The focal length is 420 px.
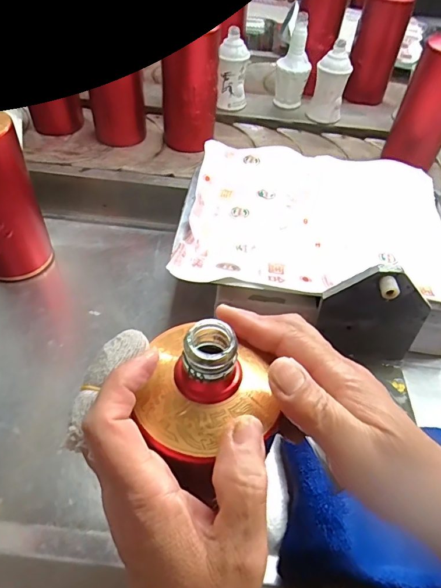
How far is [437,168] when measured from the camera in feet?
2.26

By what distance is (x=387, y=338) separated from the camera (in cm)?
40.8

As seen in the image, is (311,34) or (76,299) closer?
(76,299)

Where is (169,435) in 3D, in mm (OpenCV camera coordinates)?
(-24, 67, 196)

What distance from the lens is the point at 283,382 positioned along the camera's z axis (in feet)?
0.65

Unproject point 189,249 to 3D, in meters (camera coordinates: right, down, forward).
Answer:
(-0.034, -0.048, 0.456)

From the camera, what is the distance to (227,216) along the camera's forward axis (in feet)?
1.72

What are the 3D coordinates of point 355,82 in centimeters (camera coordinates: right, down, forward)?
(27.1, -42.6, 84.4)

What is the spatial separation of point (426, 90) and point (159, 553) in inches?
26.15

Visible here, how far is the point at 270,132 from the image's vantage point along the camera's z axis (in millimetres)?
730

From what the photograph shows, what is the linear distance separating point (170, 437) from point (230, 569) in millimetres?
58

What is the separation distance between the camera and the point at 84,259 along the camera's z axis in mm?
540

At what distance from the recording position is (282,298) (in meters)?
0.44

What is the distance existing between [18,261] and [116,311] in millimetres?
135

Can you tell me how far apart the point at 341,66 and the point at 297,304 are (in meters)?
0.47

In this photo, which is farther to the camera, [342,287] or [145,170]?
[145,170]

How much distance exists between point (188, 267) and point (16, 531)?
26.6 centimetres

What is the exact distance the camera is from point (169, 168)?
2.108ft

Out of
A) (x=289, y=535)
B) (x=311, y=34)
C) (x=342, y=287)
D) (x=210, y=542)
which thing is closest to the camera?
(x=210, y=542)

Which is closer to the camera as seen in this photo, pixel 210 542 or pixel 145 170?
pixel 210 542

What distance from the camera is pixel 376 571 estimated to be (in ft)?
0.92

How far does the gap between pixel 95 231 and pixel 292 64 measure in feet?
1.48

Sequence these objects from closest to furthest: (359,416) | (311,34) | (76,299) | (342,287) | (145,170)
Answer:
(359,416), (342,287), (76,299), (145,170), (311,34)
